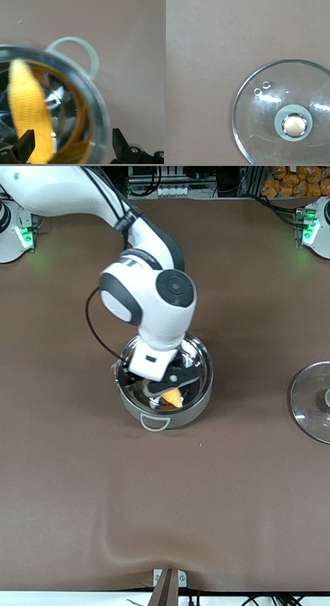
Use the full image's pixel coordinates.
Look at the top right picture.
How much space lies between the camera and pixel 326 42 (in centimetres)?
57.8

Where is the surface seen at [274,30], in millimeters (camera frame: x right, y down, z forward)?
(51, -100, 581)

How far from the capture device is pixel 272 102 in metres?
0.588

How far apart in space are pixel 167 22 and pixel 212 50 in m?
0.107

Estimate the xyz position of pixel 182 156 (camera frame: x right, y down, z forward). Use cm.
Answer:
(-13.8, 15.7, 60.6)

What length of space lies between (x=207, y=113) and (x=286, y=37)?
0.721ft

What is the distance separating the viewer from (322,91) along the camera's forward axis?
58.2 centimetres

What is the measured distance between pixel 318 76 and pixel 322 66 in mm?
19

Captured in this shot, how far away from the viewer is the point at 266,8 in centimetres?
58.0

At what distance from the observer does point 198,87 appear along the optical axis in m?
0.596

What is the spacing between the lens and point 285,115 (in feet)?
1.809

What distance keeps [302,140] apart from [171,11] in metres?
0.370

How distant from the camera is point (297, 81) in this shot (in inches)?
22.98

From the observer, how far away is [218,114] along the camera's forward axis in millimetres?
597
